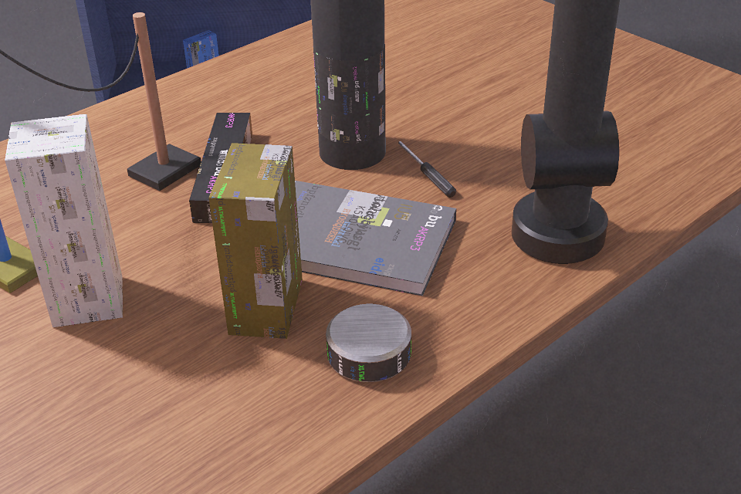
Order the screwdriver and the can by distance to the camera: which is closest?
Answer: Of the two, the screwdriver and the can, the one nearest the camera is the can.
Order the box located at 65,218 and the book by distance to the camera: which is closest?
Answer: Of the two, the box located at 65,218 and the book, the one nearest the camera is the box.
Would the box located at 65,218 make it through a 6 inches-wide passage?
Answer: yes
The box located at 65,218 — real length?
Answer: The estimate for the length of the box located at 65,218 is 8.6 inches.
